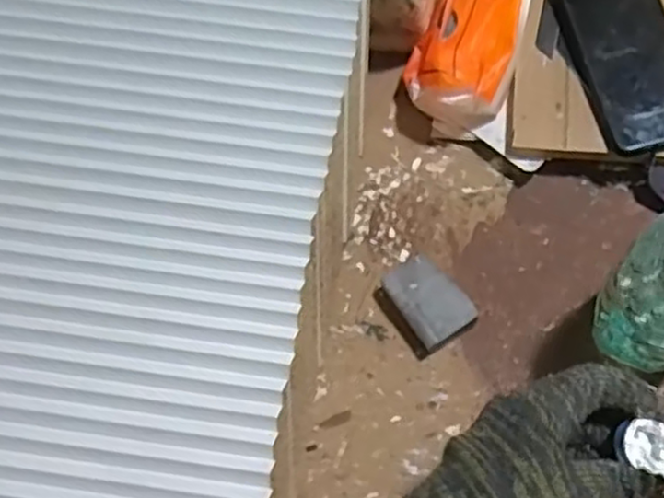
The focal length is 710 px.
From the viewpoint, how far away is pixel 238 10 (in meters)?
0.565

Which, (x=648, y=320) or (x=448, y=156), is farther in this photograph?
(x=448, y=156)

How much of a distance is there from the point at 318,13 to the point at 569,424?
35.5 centimetres

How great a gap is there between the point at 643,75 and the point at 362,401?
1.131 feet

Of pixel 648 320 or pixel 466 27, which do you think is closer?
pixel 648 320

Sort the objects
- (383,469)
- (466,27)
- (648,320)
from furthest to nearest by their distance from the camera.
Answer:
(466,27) > (383,469) > (648,320)

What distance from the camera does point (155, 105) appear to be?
0.578 m

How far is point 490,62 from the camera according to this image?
58.1 centimetres

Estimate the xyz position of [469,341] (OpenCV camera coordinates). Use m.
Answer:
(0.109, 0.072, 0.542)

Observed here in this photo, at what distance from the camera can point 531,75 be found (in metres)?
0.573

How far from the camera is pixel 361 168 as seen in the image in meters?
0.609

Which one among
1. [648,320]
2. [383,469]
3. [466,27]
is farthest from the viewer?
[466,27]

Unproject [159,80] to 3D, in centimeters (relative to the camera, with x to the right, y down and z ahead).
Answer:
(-12.5, -12.7, 57.4)

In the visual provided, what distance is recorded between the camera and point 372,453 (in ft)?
1.715

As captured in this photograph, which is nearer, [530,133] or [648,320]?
[648,320]

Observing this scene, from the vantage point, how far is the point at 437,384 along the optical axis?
1.749ft

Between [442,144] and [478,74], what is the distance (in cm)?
6.7

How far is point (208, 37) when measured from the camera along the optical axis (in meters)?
0.569

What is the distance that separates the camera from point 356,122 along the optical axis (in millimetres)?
576

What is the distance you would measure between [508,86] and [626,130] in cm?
10.4

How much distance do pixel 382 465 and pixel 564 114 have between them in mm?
313

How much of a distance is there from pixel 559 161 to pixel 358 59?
0.183 m

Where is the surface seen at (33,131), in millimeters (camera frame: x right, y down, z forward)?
(-215, -86, 577)
